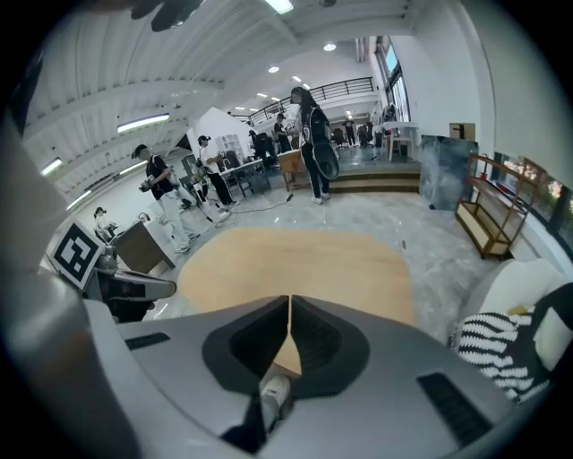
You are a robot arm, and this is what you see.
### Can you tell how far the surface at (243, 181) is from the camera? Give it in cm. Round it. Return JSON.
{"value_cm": 346}

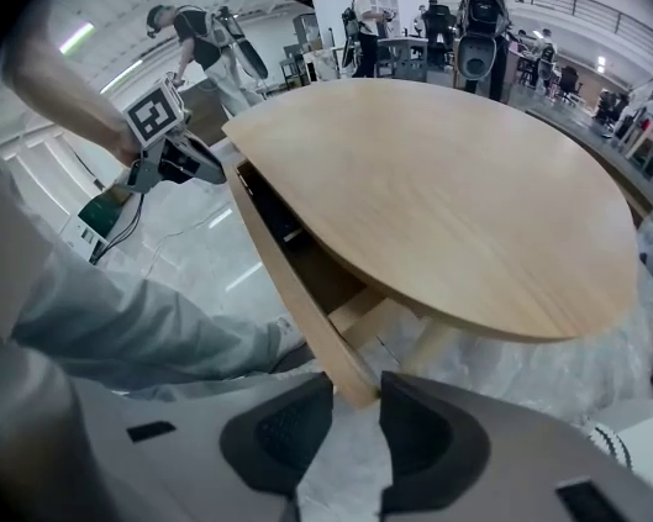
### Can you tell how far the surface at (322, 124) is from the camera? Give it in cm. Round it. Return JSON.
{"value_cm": 23}

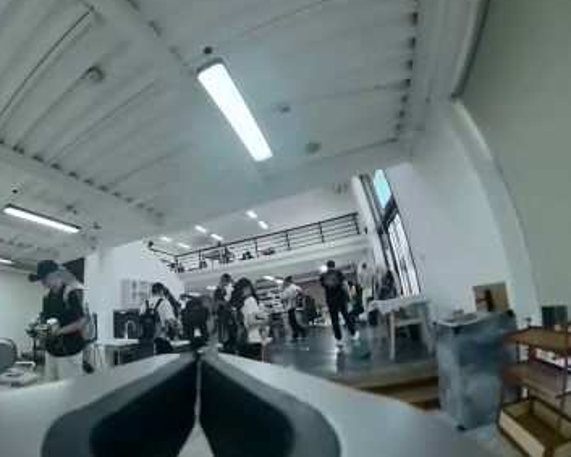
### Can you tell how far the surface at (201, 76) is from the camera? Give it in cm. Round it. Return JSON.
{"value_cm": 130}

